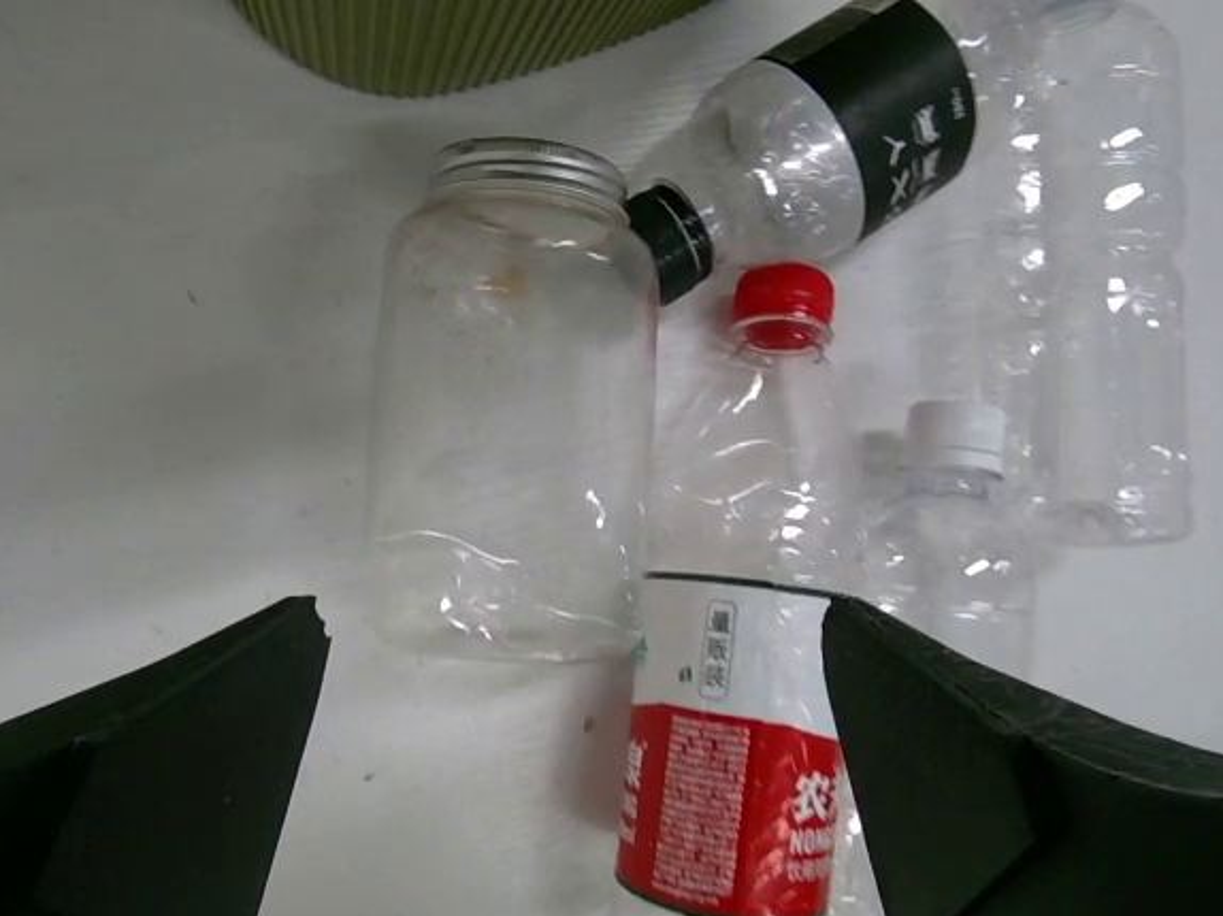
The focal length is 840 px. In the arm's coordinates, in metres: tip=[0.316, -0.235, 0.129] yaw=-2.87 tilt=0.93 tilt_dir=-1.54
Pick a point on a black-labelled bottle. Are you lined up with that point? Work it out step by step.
Black-labelled bottle: pixel (849, 122)
Where the gripper would land, going straight down: (488, 583)
Offset right in the image ≈ 0.092 m
Offset up in the image ≈ 0.124 m
Image right, in the arm's axes = (cos(yaw), sin(yaw)) = (cos(-2.87), sin(-2.87)) = (-0.963, -0.268)
Image up, in the arm's axes = (-sin(yaw), cos(yaw)) = (0.268, -0.963)
Move = offset right × image right + offset up × image up = 0.092 × (-0.963, -0.268) + 0.124 × (0.268, -0.963) = (-0.055, -0.144) m
Goal = tip + move = (0.316, -0.235) + (-0.055, -0.144) = (0.261, -0.379) m
Length of the move = √((-0.055)² + (-0.144)²) = 0.154 m
Lined up (within 0.02 m)? 0.154 ≥ 0.02, so no
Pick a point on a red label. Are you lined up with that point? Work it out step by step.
Red label: pixel (731, 808)
Where the gripper would land, going straight down: (488, 583)
Offset right in the image ≈ 0.058 m
Offset up in the image ≈ -0.059 m
Image right, in the arm's axes = (cos(yaw), sin(yaw)) = (cos(-2.87), sin(-2.87)) = (-0.963, -0.268)
Image up, in the arm's axes = (-sin(yaw), cos(yaw)) = (0.268, -0.963)
Move = offset right × image right + offset up × image up = 0.058 × (-0.963, -0.268) + (-0.059) × (0.268, -0.963) = (-0.072, 0.041) m
Goal = tip + move = (0.316, -0.235) + (-0.072, 0.041) = (0.244, -0.194) m
Length of the move = √((-0.072)² + 0.041²) = 0.083 m
Lined up (within 0.02 m)? 0.083 ≥ 0.02, so no
